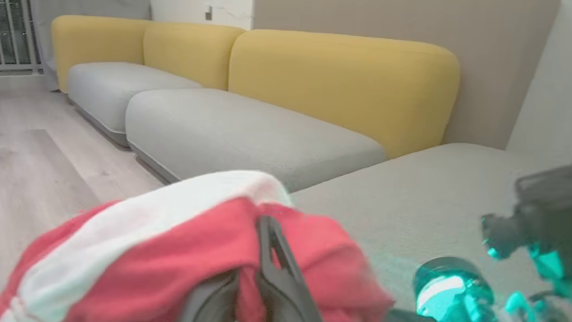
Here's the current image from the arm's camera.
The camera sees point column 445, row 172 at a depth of 0.92 meters.
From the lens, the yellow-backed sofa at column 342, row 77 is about 1.45 meters away.
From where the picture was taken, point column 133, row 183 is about 1.47 meters away.
